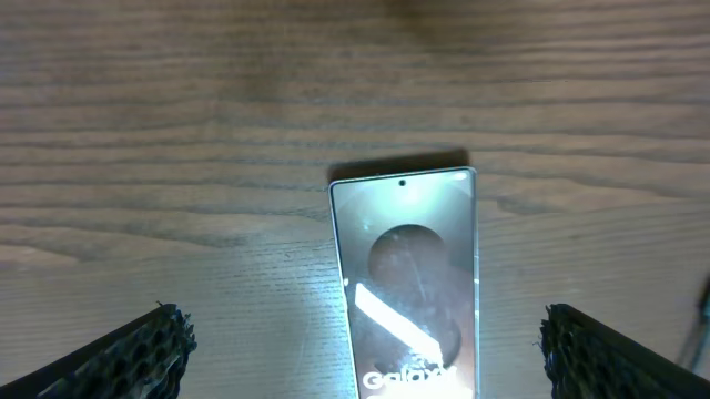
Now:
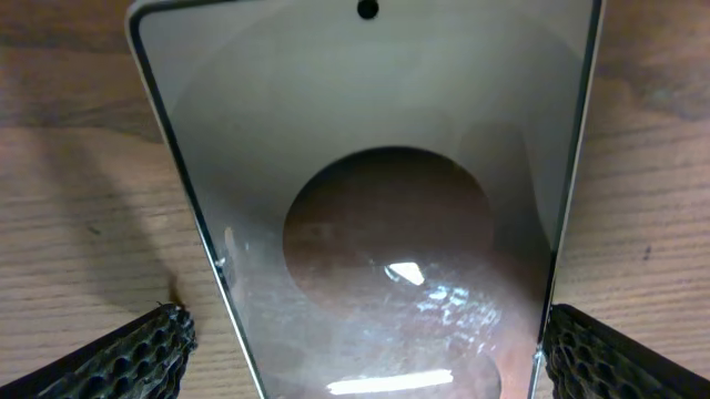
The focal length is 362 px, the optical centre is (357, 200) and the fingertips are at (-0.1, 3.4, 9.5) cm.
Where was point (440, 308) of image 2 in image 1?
[430, 293]
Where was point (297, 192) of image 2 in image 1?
[375, 240]
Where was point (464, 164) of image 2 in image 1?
[435, 230]
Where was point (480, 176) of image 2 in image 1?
[443, 236]
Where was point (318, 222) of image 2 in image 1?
[381, 253]
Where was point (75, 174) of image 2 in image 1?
[287, 233]
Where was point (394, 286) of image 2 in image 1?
[410, 281]
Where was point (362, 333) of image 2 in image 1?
[397, 303]
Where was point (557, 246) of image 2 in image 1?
[473, 265]
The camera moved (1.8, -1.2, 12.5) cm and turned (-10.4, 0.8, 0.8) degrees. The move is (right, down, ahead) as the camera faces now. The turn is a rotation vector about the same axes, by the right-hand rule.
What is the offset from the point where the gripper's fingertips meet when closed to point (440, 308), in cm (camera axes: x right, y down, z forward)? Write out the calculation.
Match in image 1: (430, 293)
Lens distortion: small
Without the rotation = (430, 293) rotated by (10.4, -0.8, -0.8) degrees = (424, 224)
Disparity in y = 224 - 308 = -84 px
Pixels from centre = 224 - 200 = 24 px
Depth = (focal length * move down - pixels from centre * move ahead) / disparity = (362 * (-1.2) - 24 * 12.5) / (-84) = (-434.4 - 300) / (-84) = -734.4 / (-84) = 8.7 cm
Right of the camera = (x - centre x) * depth / focal length = (440 - 357) * 8.7 / 362 = 2.0 cm
Down from the camera = (y - centre y) * depth / focal length = (308 - 200) * 8.7 / 362 = 2.6 cm
Offset = (right, down, depth) - fingertips = (2.0, 2.6, 8.7) - (-0.1, 3.4, 9.5) = (2.1, -0.8, -0.8) cm
Is that point where the fingertips would close? maybe
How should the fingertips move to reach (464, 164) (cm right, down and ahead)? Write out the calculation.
Match in image 1: (435, 230)
Lens distortion: small
Without the rotation = (435, 230) rotated by (10.4, -0.8, -0.8) degrees = (430, 163)
Disparity in x = 430 - 464 = -34 px
Pixels from centre = 430 - 357 = 73 px
Depth = (focal length * move right - pixels from centre * move ahead) / disparity = (362 * 1.8 - 73 * 12.5) / (-34) = (651.6 - 912.5) / (-34) = -260.9 / (-34) = 7.7 cm
Right of the camera = (x - centre x) * depth / focal length = (464 - 357) * 7.7 / 362 = 2.3 cm
Down from the camera = (y - centre y) * depth / focal length = (164 - 200) * 7.7 / 362 = -0.8 cm
Offset = (right, down, depth) - fingertips = (2.3, -0.8, 7.7) - (-0.1, 3.4, 9.5) = (2.4, -4.2, -1.8) cm
Is that point where the fingertips would close? no
